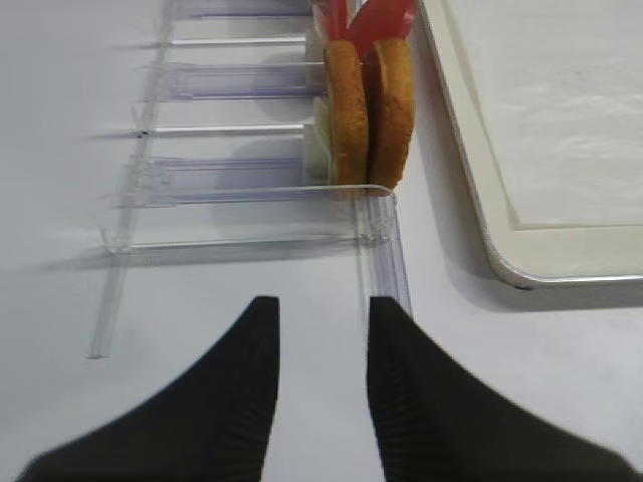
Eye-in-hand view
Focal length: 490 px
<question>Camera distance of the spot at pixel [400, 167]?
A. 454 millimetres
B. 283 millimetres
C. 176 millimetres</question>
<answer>B</answer>
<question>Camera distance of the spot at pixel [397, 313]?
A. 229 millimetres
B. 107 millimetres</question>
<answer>B</answer>
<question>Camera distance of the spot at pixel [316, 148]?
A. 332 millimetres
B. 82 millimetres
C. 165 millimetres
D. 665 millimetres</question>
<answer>A</answer>
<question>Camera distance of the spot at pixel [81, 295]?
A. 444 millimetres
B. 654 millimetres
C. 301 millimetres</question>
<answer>C</answer>
